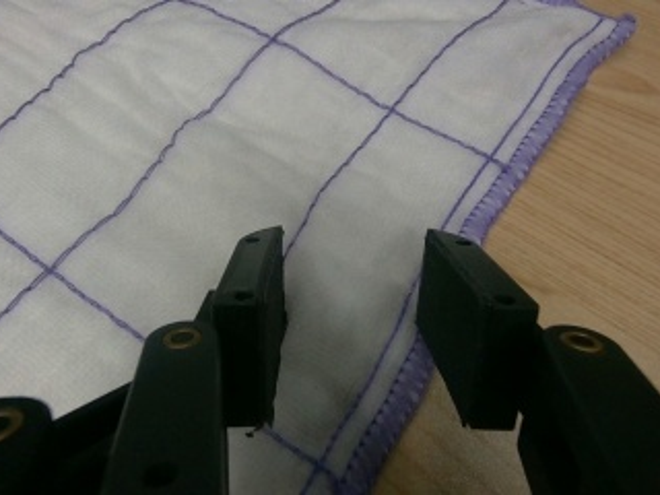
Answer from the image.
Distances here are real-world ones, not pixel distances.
Point 642,366 lies at a distance from point 104,23 of about 197 mm.
In this image, the depth of point 104,23 is roughly 155 mm.
In this photo, of point 642,366 and point 155,361, the one closer to the camera is point 155,361.
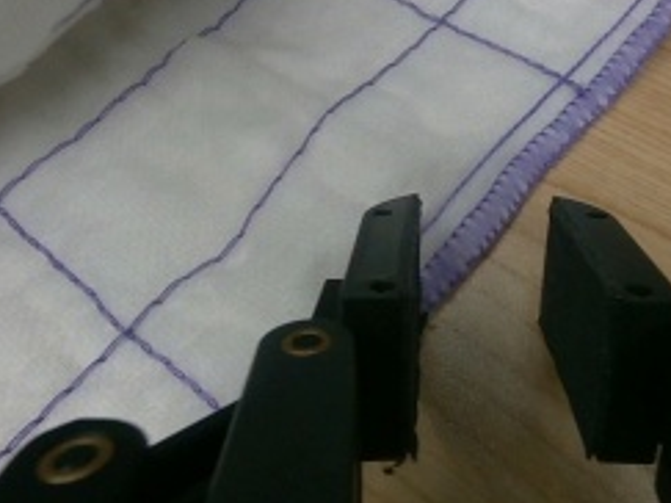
Point 434,120 lies at a distance from point 233,380 of about 68 mm.
In this image, the depth of point 600,404 is roughly 71 mm.
In this photo, of point 434,120 and point 561,244, the one closer to the camera is point 561,244.
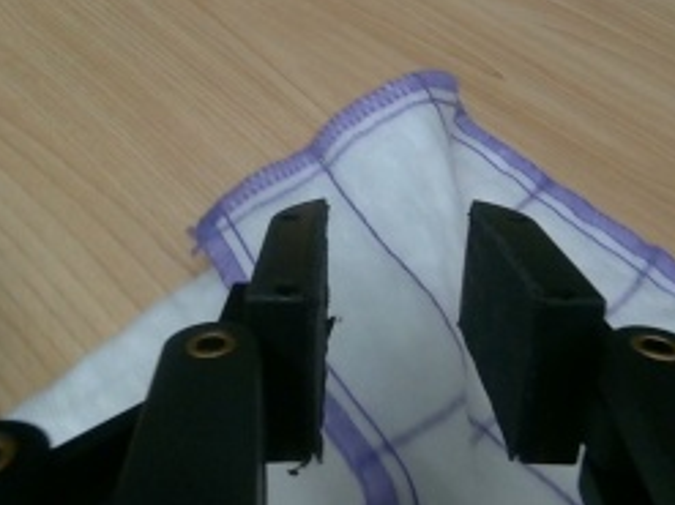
Point 446,394 lies at a distance from point 539,419 of about 68 mm.
In this image, the depth of point 310,484 is roughly 152 mm.
In this photo, of point 446,394 and point 528,443, the one closer to the camera is point 528,443.
